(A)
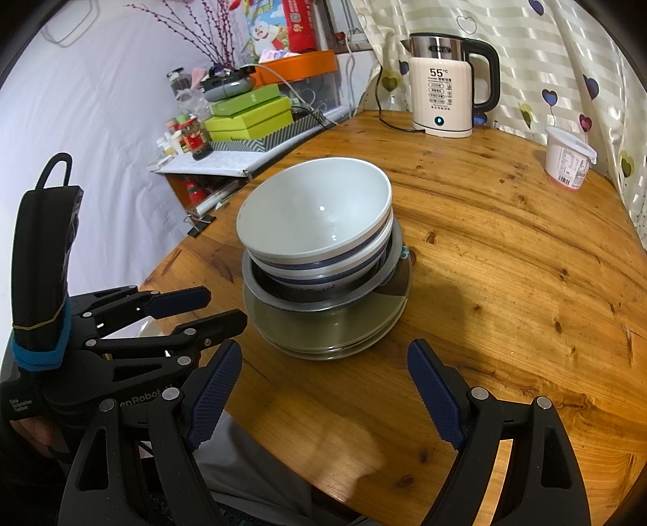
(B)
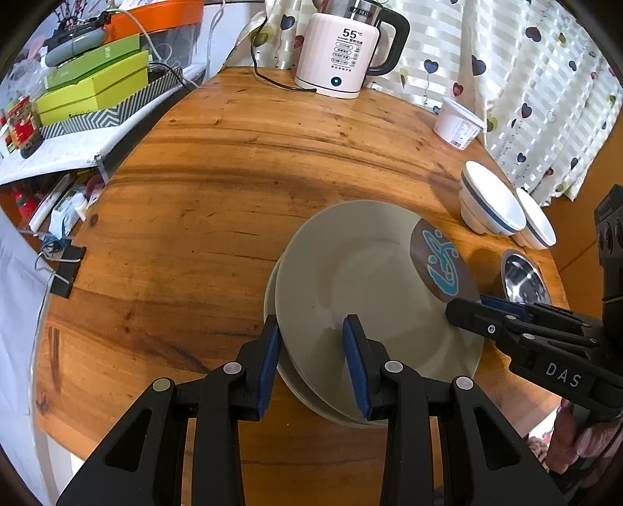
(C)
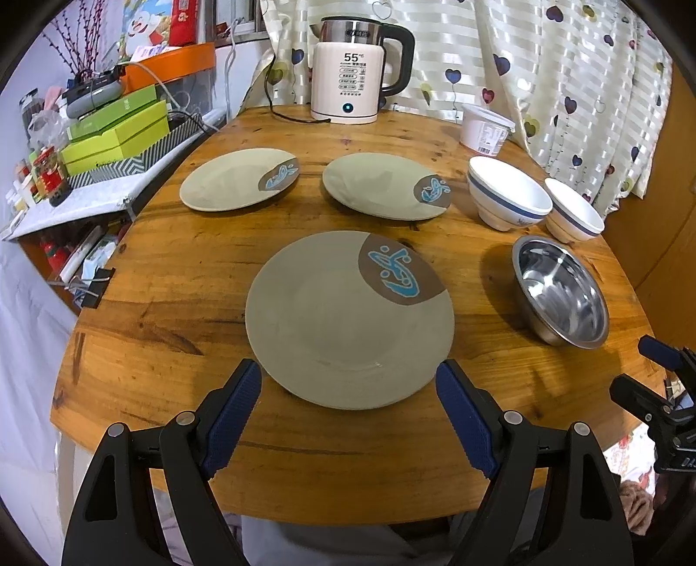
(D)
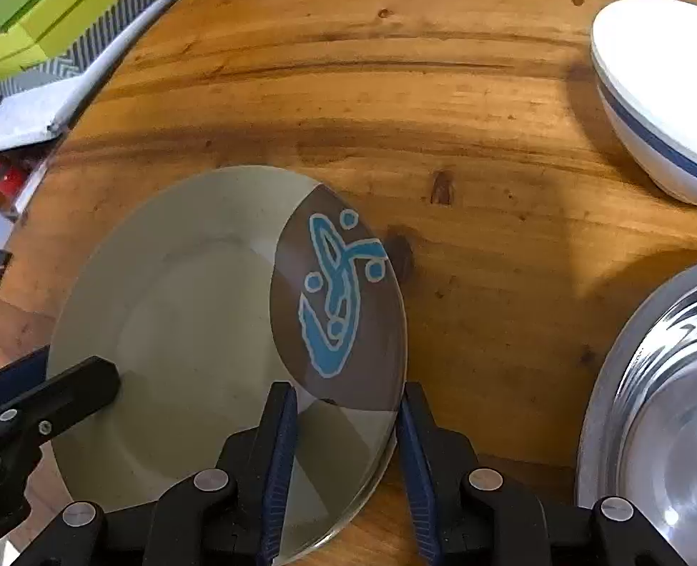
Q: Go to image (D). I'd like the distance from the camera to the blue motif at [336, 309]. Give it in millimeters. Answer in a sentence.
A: Its depth is about 133 millimeters.
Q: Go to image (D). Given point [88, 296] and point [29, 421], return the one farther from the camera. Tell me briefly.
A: Point [88, 296], by depth.
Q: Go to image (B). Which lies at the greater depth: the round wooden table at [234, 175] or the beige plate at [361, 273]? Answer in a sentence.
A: The round wooden table is more distant.
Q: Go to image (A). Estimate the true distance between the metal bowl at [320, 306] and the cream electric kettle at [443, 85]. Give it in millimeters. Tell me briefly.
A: ~488 millimeters
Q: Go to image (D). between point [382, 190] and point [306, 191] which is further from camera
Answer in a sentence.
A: Point [382, 190] lies farther out.
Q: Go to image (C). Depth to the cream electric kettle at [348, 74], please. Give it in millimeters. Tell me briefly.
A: Around 373 millimeters.
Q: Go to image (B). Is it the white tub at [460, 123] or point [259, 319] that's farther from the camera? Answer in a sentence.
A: That would be the white tub at [460, 123].
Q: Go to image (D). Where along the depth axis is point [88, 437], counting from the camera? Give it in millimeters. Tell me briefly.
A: Estimated at 141 millimeters.
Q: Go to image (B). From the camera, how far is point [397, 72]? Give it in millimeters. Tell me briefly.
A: Around 466 millimeters.
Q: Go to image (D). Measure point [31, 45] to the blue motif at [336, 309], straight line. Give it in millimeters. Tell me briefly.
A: Estimated: 521 millimeters.
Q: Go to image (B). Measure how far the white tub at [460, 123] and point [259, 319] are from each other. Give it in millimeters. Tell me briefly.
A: Estimated: 506 millimeters.
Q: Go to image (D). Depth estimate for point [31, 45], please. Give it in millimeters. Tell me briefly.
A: About 361 millimeters from the camera.
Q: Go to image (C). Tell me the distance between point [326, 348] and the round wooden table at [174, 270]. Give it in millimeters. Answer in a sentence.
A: It comes to 160 millimeters.
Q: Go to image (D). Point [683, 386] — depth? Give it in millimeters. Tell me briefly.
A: Roughly 119 millimeters.
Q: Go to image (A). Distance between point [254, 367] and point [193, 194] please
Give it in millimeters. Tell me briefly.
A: 994 millimeters
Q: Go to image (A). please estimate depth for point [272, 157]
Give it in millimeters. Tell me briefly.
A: Estimated at 532 millimeters.
